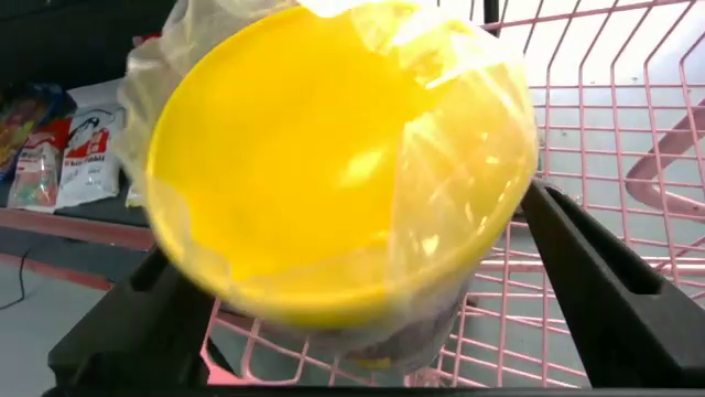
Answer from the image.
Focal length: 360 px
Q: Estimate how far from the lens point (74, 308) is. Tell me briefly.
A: I'd say 44.3 inches.
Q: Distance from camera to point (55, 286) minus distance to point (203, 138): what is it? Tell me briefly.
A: 44.8 inches, approximately.
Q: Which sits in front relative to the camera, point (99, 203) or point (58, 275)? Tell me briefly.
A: Looks like point (99, 203).
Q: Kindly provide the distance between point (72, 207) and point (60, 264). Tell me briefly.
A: The distance is about 29.5 inches.
